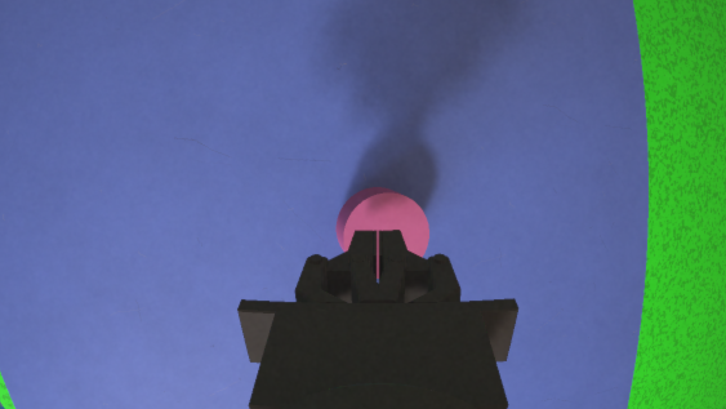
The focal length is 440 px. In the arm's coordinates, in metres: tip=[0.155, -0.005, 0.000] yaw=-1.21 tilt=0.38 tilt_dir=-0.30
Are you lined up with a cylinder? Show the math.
Cylinder: pixel (383, 216)
Going straight down, the gripper lands at: (366, 238)
Offset right in the picture ~ 0.008 m
Offset up in the picture ~ 0.010 m
Picture right, in the arm's axes = (cos(yaw), sin(yaw)) = (cos(-1.21), sin(-1.21)) = (0.353, -0.936)
Picture up, in the arm's axes = (-sin(yaw), cos(yaw)) = (0.936, 0.353)
Move = offset right * picture right + offset up * picture up = 0.008 * (0.353, -0.936) + 0.010 * (0.936, 0.353) = (0.012, -0.004) m
New position = tip + move = (0.155, -0.005) + (0.012, -0.004) = (0.167, -0.009) m
Length of the move = sqrt(0.012**2 + (-0.004)**2) = 0.013 m
Lined up (within 0.02 m)? 0.013 < 0.02, so yes
